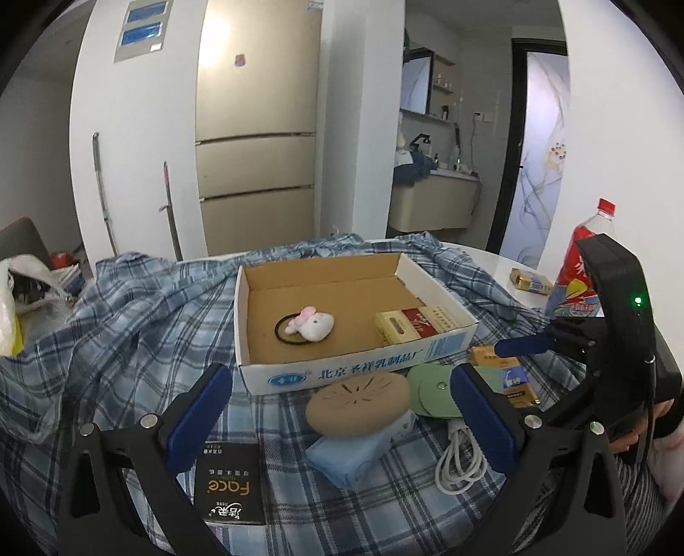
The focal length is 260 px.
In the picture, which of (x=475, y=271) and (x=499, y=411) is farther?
(x=475, y=271)

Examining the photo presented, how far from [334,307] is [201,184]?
939 mm

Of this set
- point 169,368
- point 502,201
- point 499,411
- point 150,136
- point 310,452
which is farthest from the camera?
point 502,201

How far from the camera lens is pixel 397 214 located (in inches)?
62.41

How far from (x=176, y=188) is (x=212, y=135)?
61.6cm

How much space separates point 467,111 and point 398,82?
41.65 inches

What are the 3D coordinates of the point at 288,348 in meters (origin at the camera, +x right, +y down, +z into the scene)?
(-0.056, 0.062, 0.264)

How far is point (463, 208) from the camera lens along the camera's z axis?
5.624 feet

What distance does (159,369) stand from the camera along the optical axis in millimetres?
215

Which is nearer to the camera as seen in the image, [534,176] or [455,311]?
[455,311]

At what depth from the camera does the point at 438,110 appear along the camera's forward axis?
1.686 metres

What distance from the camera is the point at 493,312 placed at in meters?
0.323

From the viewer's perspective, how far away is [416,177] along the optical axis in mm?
1367

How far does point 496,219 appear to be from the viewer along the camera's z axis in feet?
5.920

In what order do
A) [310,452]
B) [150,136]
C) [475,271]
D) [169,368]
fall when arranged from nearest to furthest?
1. [310,452]
2. [169,368]
3. [475,271]
4. [150,136]

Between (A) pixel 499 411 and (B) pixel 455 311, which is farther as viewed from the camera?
(B) pixel 455 311

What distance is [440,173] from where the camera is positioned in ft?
4.809

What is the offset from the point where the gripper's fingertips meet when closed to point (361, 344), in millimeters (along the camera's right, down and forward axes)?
(21, 25, 149)

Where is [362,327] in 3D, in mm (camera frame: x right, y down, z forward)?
(23, 46, 303)

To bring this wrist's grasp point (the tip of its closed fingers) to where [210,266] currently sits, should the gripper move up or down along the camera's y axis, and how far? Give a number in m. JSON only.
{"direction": "up", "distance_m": 0.071}

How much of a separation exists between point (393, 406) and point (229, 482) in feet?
0.399

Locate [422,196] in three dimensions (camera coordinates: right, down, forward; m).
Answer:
(0.496, -0.567, 1.500)

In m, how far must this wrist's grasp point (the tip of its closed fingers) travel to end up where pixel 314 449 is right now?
0.076

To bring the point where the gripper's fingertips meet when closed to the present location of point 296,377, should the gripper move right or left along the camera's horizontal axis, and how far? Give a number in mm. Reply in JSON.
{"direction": "left", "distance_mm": 37}

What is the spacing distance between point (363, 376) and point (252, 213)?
1.045m

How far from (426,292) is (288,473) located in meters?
0.277

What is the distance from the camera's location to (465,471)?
0.153 m
